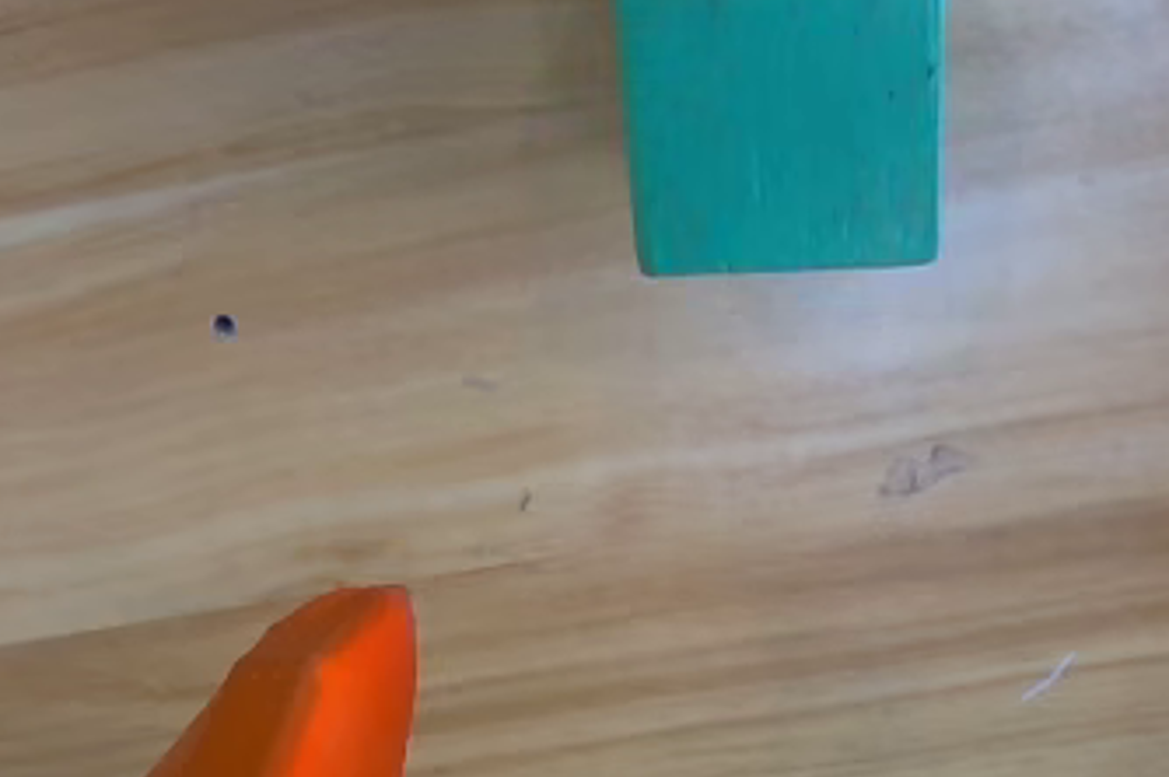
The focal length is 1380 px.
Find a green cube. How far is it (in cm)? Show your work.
Pixel: (778, 33)
Edge pixels: (628, 99), (939, 83)
Size in pixels = √((939 - 628)² + (99 - 83)²) = 311 px
Physical size ≈ 3.9 cm
Depth = focal length × physical size / size in pixels = 1380 × 3.9 / 311 = 17.3 cm
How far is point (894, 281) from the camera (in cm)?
22.6
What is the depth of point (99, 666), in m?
0.267
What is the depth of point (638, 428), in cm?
24.0
